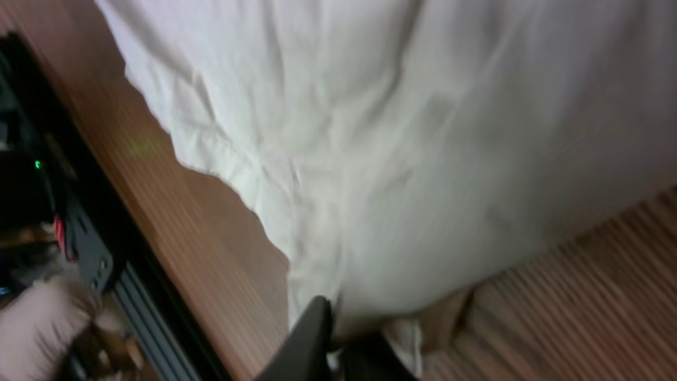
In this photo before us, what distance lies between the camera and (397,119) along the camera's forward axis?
132mm

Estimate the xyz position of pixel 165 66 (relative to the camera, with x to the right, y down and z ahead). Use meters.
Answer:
(-0.098, -0.071, 0.198)

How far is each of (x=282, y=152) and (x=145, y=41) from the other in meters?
0.118

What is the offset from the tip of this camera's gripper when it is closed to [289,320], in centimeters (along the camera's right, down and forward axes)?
(-2.6, 4.0, 10.1)

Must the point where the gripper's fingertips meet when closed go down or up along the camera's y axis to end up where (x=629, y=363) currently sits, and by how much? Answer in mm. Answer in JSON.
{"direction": "down", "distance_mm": 20}

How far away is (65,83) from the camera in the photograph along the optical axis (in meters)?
0.291

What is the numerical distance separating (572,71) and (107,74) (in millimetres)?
282

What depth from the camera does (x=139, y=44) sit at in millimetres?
203

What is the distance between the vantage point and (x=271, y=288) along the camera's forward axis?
19.8cm

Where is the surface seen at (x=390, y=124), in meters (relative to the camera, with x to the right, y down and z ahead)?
(0.022, -0.025, 0.134)

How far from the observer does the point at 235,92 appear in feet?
0.568

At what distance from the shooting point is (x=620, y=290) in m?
0.104

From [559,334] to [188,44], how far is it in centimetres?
21.5

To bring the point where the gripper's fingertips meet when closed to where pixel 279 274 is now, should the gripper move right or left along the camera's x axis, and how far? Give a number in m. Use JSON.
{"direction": "left", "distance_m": 0.031}

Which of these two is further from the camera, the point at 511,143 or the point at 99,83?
the point at 99,83

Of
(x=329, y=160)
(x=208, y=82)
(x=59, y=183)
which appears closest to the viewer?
(x=329, y=160)

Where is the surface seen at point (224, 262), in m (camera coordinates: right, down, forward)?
(-0.071, 0.047, 0.219)

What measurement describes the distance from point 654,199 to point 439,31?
80 mm

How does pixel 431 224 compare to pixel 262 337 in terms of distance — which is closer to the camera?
pixel 431 224

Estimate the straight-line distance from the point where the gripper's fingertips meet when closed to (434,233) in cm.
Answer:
5.4

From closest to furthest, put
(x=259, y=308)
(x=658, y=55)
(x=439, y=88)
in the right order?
1. (x=658, y=55)
2. (x=439, y=88)
3. (x=259, y=308)

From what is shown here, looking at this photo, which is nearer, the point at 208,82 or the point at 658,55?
the point at 658,55

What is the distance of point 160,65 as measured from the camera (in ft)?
0.652

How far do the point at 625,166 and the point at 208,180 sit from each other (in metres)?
0.194

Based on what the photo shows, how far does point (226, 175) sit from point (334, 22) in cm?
10.3

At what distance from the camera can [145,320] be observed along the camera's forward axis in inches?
10.97

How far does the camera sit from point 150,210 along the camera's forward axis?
0.259m
